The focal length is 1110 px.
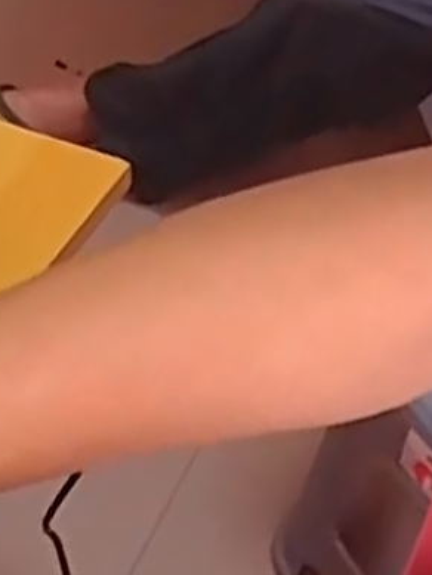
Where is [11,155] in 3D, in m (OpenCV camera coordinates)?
(-0.104, -0.067, 0.562)

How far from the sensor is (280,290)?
28.5 cm

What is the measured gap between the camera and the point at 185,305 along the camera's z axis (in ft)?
0.922

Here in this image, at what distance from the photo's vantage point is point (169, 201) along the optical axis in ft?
4.196

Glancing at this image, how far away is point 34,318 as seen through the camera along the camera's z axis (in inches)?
10.94

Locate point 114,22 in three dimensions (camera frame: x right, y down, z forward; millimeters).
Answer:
(-159, -414, 1713)

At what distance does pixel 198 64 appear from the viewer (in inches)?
43.93

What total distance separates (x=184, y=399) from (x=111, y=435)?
0.020 meters

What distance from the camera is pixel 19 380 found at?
271 mm

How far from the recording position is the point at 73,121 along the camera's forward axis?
1266 mm

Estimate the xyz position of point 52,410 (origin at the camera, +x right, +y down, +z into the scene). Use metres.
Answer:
(-0.039, 0.029, 0.276)

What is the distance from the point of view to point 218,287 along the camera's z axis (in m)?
0.283

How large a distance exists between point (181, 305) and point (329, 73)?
0.803 metres

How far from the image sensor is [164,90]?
3.832 ft

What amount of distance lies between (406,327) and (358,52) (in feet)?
2.448

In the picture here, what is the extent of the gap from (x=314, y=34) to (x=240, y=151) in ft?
0.814

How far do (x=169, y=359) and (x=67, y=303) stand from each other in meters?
0.029

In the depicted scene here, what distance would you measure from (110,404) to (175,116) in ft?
3.056
